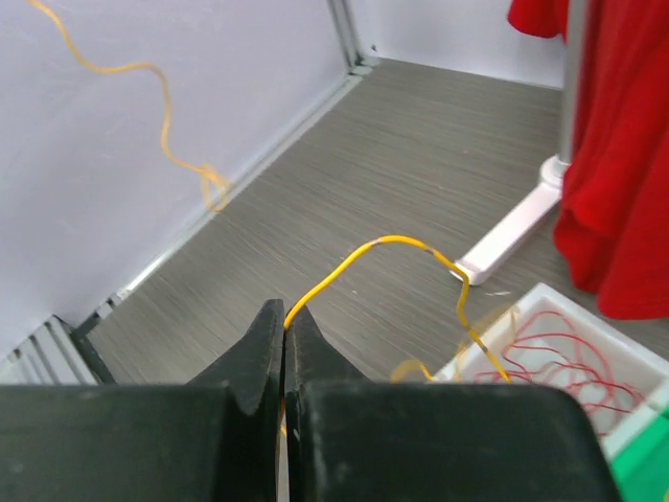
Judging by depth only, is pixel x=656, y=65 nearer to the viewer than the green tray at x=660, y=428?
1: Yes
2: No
1: Yes

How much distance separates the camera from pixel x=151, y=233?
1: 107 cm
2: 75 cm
2: 75 cm

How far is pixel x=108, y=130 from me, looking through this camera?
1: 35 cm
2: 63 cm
2: 63 cm

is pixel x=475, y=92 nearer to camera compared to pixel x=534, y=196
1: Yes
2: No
2: No

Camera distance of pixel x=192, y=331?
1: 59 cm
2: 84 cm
1: 59 cm

